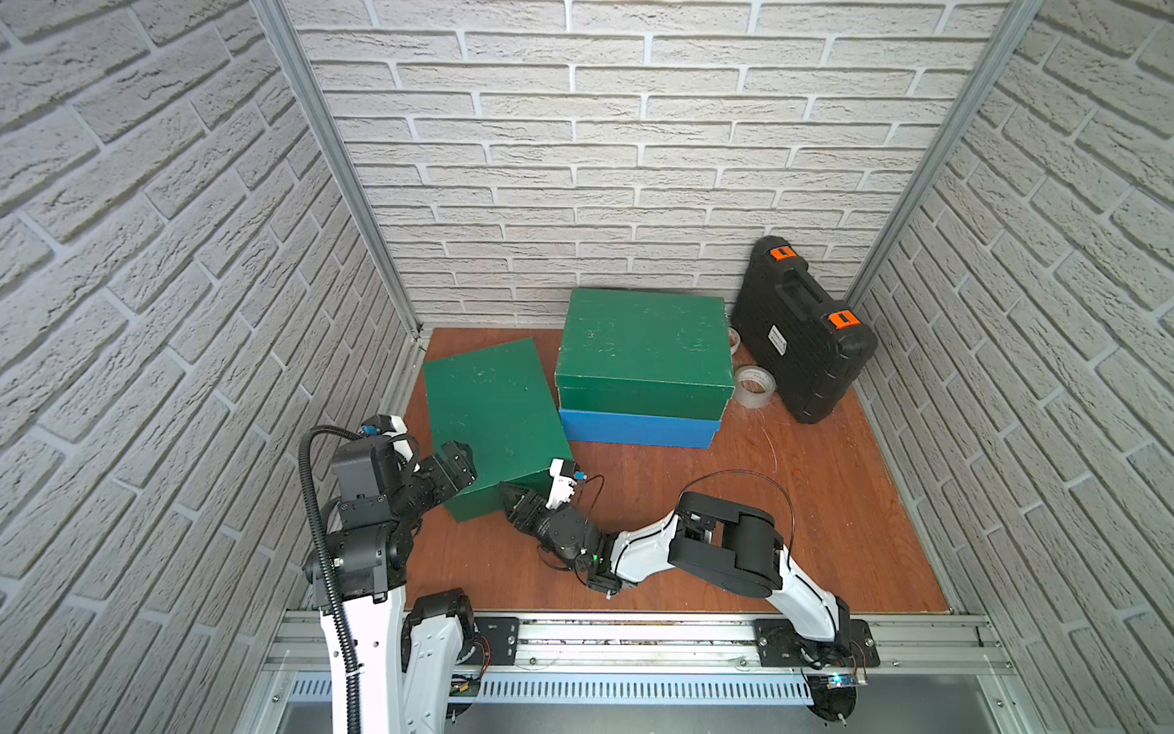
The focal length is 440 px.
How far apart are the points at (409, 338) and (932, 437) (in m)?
1.301
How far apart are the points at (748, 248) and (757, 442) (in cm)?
46.8
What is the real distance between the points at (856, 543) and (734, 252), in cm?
69.3
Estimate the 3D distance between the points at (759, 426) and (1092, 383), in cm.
53.9
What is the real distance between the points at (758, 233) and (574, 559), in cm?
83.0
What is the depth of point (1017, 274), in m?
0.719
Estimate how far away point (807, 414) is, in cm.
98.7
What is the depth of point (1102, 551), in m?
0.600
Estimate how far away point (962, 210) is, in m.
0.840
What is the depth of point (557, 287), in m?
1.176
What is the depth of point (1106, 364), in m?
0.591
